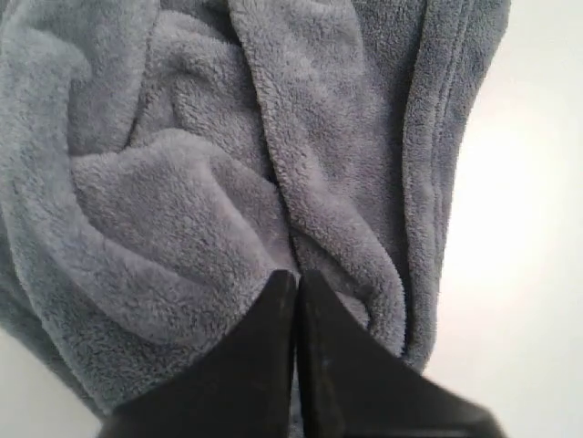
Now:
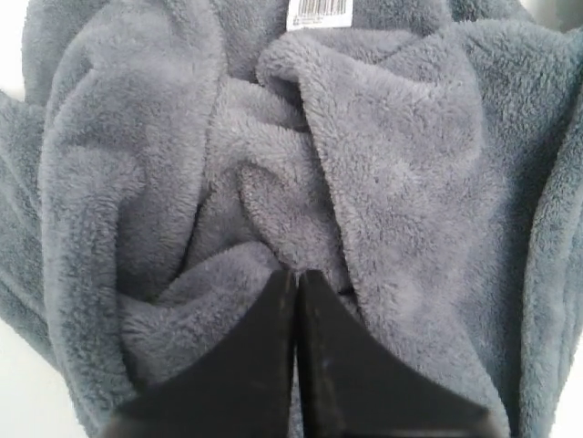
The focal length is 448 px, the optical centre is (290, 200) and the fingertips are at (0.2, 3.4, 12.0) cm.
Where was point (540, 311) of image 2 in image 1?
[415, 189]
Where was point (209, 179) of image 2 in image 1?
[146, 89]
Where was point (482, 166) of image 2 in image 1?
[365, 84]
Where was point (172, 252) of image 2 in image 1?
[114, 136]
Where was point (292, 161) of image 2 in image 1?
[221, 61]
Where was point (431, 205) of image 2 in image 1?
[329, 95]
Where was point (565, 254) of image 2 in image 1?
[428, 146]
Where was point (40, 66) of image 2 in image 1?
out of view
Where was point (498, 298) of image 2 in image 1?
[386, 197]
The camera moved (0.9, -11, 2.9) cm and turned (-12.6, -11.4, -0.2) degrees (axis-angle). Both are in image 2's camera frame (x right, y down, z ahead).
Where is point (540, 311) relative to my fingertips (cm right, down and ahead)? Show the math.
Match in image 1: (415, 189)
Lens distortion: small
Without the rotation = (415, 189) rotated by (12.6, 11.4, 0.2) degrees = (525, 83)
Shift in y = 83 − 311 = -228 px
Pixels from centre = 83 − 200 = -117 px
Depth = (focal length × move down − pixels from centre × move ahead) ÷ shift = (448 × (-11) − (-117) × 2.9) ÷ (-228) = (-4928 − (-339.3)) ÷ (-228) = -4588.7 ÷ (-228) = 20.1 cm
Right of the camera = (x − centre x) × depth ÷ focal length = (540 − 290) × 20.1 ÷ 448 = 11.2 cm
Down from the camera = (y − centre y) × depth ÷ focal length = (311 − 200) × 20.1 ÷ 448 = 5.0 cm
From the fingertips = (right, down, depth) − fingertips = (11.2, 5.0, 20.1) − (0.2, 3.4, 12.0) = (11.0, 1.6, 8.1) cm
Would closing now pinch that exact spot? no
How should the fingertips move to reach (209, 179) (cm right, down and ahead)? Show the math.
Match in image 1: (146, 89)
Lens distortion: small
Without the rotation = (146, 89) rotated by (12.6, 11.4, 0.2) degrees = (233, -16)
Shift in y = -16 − 179 = -195 px
Pixels from centre = -16 − 200 = -216 px
Depth = (focal length × move down − pixels from centre × move ahead) ÷ shift = (448 × (-11) − (-216) × 2.9) ÷ (-195) = (-4928 − (-626.4)) ÷ (-195) = -4301.6 ÷ (-195) = 22.1 cm
Right of the camera = (x − centre x) × depth ÷ focal length = (209 − 290) × 22.1 ÷ 448 = -4.0 cm
Down from the camera = (y − centre y) × depth ÷ focal length = (179 − 200) × 22.1 ÷ 448 = -1.0 cm
From the fingertips = (right, down, depth) − fingertips = (-4.0, -1.0, 22.1) − (0.2, 3.4, 12.0) = (-4.2, -4.4, 10.1) cm
Would closing now pinch that exact spot? no
